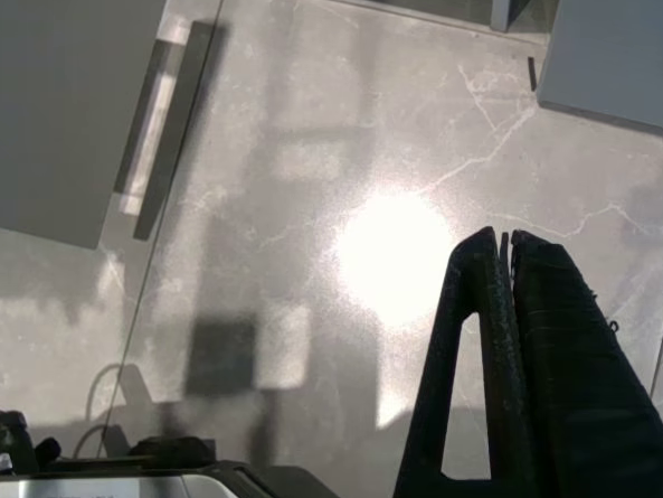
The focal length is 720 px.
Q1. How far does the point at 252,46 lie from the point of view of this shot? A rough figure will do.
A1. 88 cm

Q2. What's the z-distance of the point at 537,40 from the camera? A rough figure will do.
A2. 81 cm

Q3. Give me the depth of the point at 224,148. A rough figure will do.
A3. 87 cm

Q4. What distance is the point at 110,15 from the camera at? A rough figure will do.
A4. 78 cm

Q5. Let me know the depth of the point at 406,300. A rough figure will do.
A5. 81 cm

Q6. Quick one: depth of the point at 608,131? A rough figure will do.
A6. 78 cm

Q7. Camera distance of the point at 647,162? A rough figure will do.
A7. 77 cm

